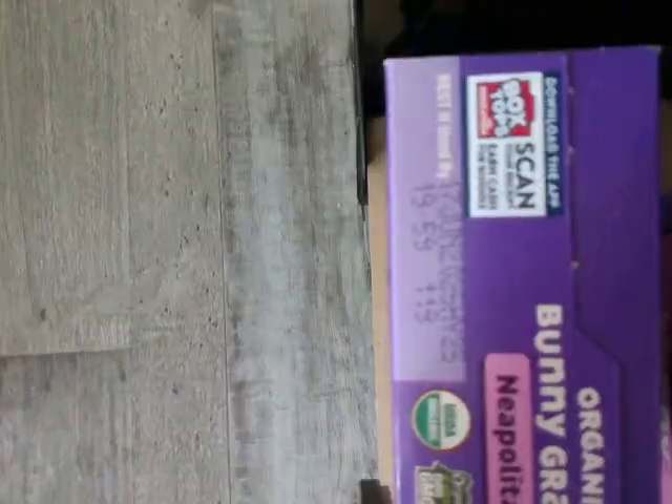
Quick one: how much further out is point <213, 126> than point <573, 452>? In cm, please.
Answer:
Approx. 28.7 centimetres
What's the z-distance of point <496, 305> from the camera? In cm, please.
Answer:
Approx. 10.7 centimetres
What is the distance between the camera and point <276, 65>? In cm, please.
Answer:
Approx. 39.4 centimetres
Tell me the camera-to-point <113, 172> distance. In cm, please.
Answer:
Approx. 39.1 centimetres
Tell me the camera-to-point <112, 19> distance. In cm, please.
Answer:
Approx. 39.9 centimetres
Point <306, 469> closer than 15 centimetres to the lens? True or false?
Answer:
False
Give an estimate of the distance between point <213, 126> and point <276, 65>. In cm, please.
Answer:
Approx. 5.4 centimetres
